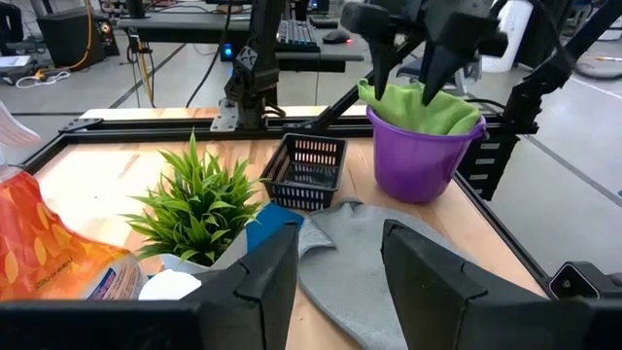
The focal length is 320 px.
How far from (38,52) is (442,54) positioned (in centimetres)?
489.3

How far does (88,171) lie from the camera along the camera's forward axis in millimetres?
539

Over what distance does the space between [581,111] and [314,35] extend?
127.86 inches

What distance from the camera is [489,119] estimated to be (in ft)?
2.384

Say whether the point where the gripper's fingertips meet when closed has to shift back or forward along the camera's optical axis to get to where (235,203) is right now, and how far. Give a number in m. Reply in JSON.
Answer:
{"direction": "forward", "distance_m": 0.181}

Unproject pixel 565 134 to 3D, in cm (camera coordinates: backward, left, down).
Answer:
(-263.7, -212.8, -37.3)

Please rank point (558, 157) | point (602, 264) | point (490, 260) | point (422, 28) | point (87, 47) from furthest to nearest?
point (87, 47) → point (558, 157) → point (602, 264) → point (490, 260) → point (422, 28)

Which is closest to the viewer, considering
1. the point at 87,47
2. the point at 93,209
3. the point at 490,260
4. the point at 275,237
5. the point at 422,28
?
the point at 275,237

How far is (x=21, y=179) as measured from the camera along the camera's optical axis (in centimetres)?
16.2

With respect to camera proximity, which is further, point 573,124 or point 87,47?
point 87,47

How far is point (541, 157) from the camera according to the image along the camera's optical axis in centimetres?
230.3

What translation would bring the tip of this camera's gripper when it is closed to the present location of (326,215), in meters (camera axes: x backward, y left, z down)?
(-0.332, -0.007, 0.032)

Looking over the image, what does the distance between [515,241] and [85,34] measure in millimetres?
4696

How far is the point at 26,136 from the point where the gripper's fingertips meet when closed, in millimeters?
203

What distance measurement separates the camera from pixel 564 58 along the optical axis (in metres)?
0.599

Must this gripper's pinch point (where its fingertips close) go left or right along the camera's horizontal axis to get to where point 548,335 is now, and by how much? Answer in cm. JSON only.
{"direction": "right", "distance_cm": 2.1}

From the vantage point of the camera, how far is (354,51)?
42.43 inches

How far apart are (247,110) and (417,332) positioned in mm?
589

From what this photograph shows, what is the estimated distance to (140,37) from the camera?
1020mm

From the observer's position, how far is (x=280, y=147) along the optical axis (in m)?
0.526

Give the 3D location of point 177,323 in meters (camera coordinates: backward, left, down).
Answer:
(-0.036, 0.016, 0.016)

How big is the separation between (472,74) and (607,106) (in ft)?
6.990

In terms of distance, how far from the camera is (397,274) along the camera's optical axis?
0.301ft

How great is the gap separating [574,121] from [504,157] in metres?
2.941

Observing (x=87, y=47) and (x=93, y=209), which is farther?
(x=87, y=47)

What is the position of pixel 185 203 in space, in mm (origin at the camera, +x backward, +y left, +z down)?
(-265, 108, 21)

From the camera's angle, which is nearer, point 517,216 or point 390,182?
point 390,182
